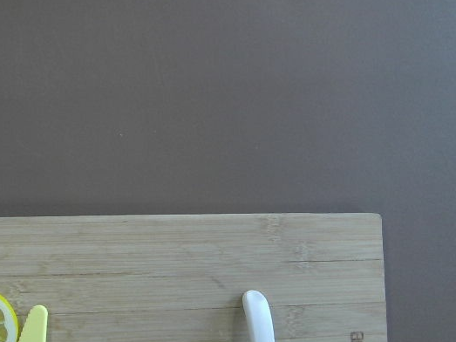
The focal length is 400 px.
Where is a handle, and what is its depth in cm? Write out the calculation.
Position in the image: (255, 304)
Edge pixels: (250, 337), (272, 333)
Span in the image = sqrt((272 - 250)**2 + (337 - 333)**2) = 22 px
Physical span ~ 1.5 cm
Depth = focal length * physical span / span in the image = 400 * 1.5 / 22 = 27.3 cm
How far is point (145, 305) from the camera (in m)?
0.27
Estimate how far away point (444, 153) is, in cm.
32.6
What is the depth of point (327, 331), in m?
0.28
